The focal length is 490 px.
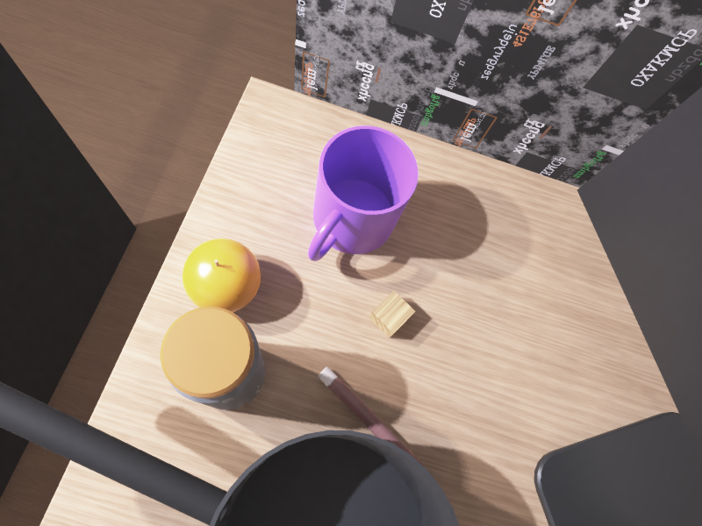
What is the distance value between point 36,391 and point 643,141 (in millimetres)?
1128

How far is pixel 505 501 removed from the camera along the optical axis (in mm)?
423

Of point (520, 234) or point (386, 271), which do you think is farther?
point (520, 234)

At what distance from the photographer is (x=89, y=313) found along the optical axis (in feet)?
3.688

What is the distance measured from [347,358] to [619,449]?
0.255 metres

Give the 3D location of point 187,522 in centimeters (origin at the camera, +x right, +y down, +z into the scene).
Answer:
(-12.9, 20.4, 38.9)

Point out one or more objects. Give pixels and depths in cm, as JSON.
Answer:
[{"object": "marker", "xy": [361, 409], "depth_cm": 42.1}, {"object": "mug", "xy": [361, 183], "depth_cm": 50.0}, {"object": "jar", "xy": [213, 358], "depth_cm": 30.1}, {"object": "block", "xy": [391, 314], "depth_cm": 44.2}]

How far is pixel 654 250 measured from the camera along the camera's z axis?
13.71 inches

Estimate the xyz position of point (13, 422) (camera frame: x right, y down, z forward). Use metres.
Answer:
(-0.199, 0.094, 0.291)

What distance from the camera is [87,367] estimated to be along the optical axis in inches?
43.46

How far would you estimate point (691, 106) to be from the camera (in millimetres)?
297

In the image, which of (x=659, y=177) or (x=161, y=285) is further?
(x=161, y=285)

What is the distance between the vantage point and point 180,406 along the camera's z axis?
41.5 cm

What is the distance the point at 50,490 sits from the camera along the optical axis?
1019mm

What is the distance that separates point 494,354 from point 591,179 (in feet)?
0.584

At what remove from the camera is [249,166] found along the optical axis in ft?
1.624

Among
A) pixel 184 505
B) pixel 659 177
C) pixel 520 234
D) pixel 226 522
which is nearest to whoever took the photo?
pixel 184 505

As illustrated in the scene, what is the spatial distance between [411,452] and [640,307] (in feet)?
0.704
